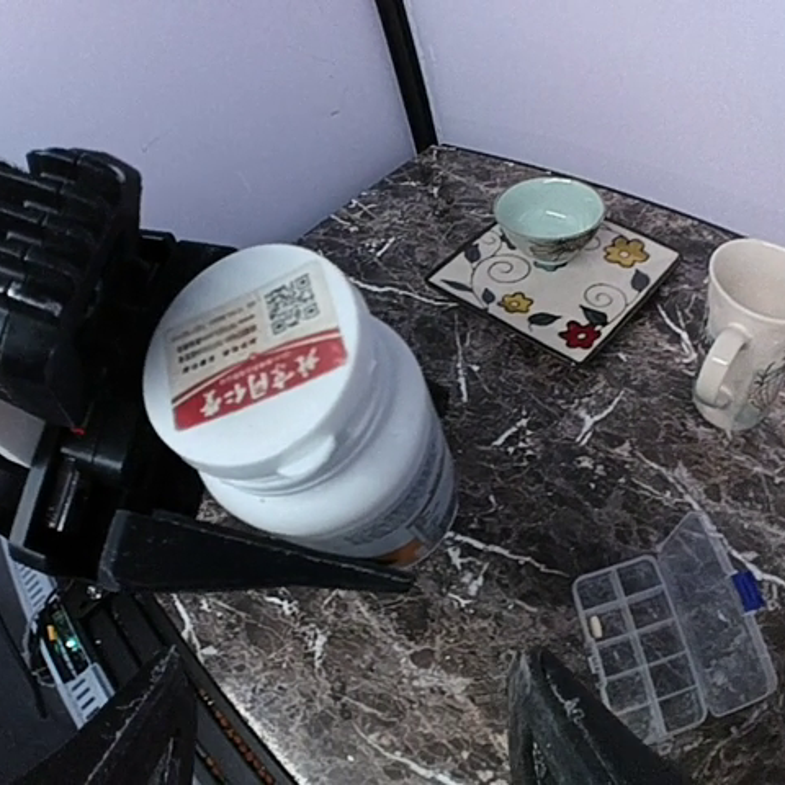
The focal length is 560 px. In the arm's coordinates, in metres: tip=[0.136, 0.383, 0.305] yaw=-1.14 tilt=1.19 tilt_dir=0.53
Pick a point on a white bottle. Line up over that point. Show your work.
White bottle: at (283, 391)
Where the gripper would land: (463, 765)
Error right in the image: about 0.001 m
Error up in the image: about 0.030 m
Image right, in the arm's axes = (cos(yaw), sin(yaw)) = (cos(-1.14), sin(-1.14)) = (0.418, -0.909)
Image up, in the arm's axes = (-sin(yaw), cos(yaw)) = (0.909, 0.418)
Move = error right * image right + error up * image up = 0.001 * (0.418, -0.909) + 0.030 * (0.909, 0.418) = (0.028, 0.012) m
New position = tip + move = (0.136, 0.383) + (0.028, 0.012) = (0.164, 0.395) m
Length of the move = sqrt(0.028^2 + 0.012^2) = 0.030 m
Lined up before the move (within 0.02 m)? 0.030 >= 0.02, so no
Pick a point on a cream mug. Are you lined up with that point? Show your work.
Cream mug: at (766, 293)
Where the gripper would land: (463, 765)
Error right in the image: about 0.290 m
Error up in the image: about 0.271 m
Image right, in the arm's axes = (cos(yaw), sin(yaw)) = (cos(-1.14), sin(-1.14)) = (0.418, -0.909)
Image up, in the arm's axes = (-sin(yaw), cos(yaw)) = (0.909, 0.418)
Move = error right * image right + error up * image up = 0.290 * (0.418, -0.909) + 0.271 * (0.909, 0.418) = (0.368, -0.150) m
New position = tip + move = (0.136, 0.383) + (0.368, -0.150) = (0.504, 0.233) m
Length of the move = sqrt(0.368^2 + (-0.150)^2) = 0.397 m
Lined up (within 0.02 m)? 0.397 >= 0.02, so no
